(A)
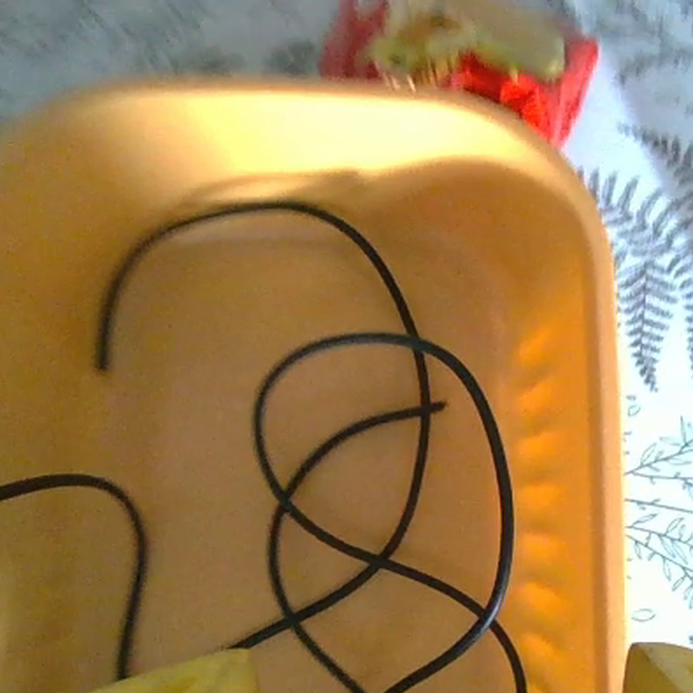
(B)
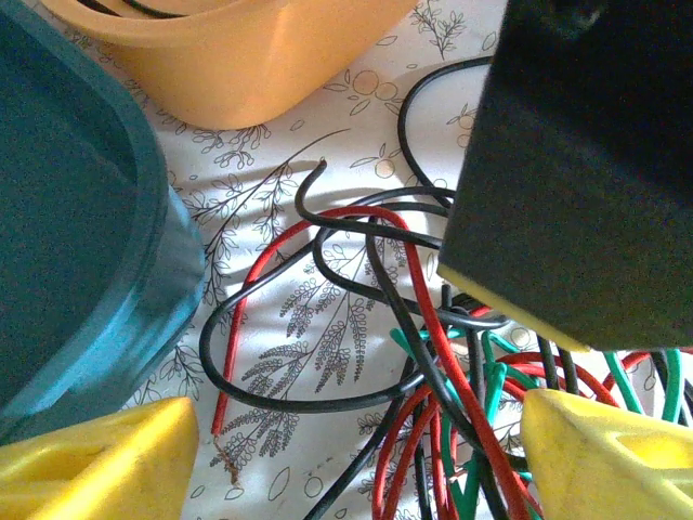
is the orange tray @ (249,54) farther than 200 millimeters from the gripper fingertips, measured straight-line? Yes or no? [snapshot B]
no
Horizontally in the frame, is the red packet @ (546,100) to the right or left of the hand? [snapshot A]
right
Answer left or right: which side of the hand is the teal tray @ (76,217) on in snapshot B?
left
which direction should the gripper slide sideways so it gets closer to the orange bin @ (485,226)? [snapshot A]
right
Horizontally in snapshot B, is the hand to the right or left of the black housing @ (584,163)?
left
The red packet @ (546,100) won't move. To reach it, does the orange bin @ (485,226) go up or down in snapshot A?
up
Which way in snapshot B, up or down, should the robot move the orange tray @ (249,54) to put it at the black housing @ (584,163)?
down
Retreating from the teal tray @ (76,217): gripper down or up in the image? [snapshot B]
down
